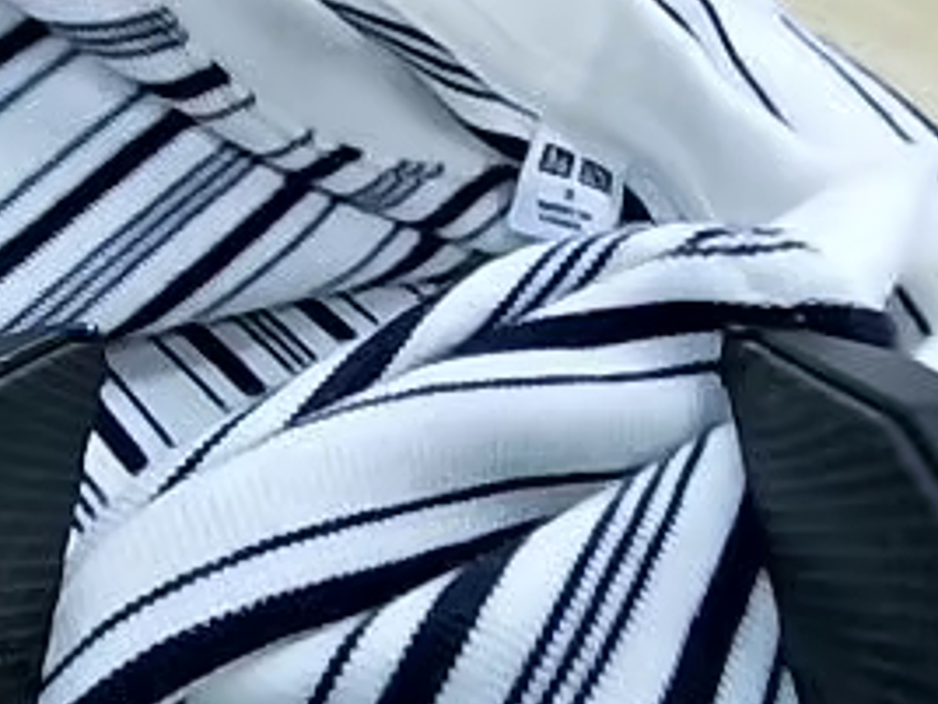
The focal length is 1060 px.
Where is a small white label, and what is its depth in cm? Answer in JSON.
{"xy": [568, 187], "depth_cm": 13.6}
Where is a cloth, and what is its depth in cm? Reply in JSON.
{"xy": [71, 5], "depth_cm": 13.2}
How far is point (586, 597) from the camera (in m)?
0.09
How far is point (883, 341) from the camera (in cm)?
10.0
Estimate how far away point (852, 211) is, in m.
0.11
